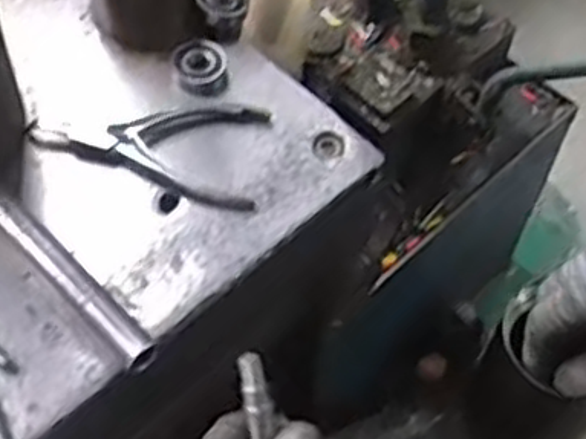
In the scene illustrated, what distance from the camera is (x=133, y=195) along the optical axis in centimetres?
58.6

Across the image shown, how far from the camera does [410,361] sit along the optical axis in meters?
0.894

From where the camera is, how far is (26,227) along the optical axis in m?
0.525

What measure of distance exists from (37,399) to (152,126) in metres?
0.178

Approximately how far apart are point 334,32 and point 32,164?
11.26 inches

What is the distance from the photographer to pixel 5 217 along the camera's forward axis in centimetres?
52.9

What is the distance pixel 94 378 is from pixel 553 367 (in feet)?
0.769

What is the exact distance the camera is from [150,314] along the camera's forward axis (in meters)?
0.522

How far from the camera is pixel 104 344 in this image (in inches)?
19.54

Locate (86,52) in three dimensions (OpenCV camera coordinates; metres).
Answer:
(-0.134, -0.108, 0.626)

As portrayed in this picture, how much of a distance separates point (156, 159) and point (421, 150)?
11.03 inches

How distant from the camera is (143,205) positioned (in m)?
0.576

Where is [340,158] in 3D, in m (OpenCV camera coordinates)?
(0.029, -0.037, 0.585)

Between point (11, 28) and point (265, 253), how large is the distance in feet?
0.794

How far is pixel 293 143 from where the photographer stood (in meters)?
0.591

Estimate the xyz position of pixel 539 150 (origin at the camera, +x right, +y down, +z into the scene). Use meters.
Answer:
(0.229, -0.064, 0.903)

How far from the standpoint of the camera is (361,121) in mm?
728
